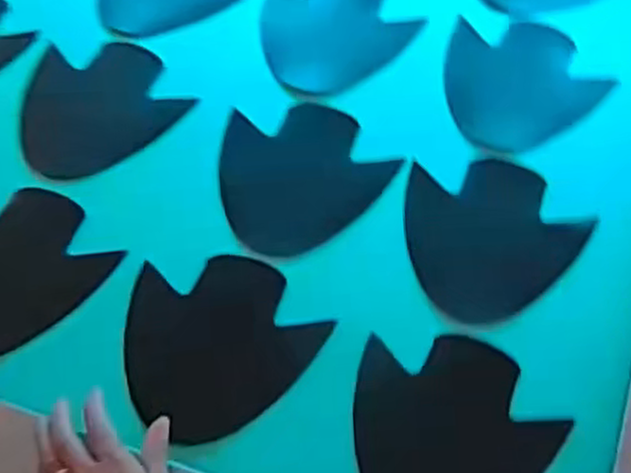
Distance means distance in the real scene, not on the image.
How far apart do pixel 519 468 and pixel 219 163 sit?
448 mm

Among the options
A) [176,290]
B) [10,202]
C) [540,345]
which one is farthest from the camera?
[10,202]

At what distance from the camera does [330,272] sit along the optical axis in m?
0.761

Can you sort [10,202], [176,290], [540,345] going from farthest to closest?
[10,202] > [176,290] > [540,345]

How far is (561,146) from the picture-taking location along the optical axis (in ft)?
2.565

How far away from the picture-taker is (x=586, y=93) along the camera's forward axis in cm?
80.3

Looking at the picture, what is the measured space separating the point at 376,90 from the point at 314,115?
7.9cm

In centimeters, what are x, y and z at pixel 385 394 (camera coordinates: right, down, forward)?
(6.8, 14.9, 69.9)

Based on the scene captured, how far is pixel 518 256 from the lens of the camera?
742 millimetres

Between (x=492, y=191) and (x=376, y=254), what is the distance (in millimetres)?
145

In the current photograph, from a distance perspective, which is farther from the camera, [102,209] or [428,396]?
[102,209]

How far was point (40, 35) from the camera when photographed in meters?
0.955

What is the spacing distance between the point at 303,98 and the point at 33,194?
30.8 cm

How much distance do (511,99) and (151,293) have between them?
1.457 ft

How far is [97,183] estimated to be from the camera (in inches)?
33.48

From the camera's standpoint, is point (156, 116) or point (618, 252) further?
point (156, 116)

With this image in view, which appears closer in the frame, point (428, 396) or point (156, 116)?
point (428, 396)

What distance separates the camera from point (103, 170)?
85.9 cm

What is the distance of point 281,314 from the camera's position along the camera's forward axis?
0.741 m

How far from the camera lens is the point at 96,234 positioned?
0.820 m

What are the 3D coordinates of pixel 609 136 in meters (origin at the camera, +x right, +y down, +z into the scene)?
(0.321, -0.109, 0.765)

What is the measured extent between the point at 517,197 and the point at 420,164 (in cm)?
11.3

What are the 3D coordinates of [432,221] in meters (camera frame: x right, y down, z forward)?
(0.125, -0.015, 0.772)
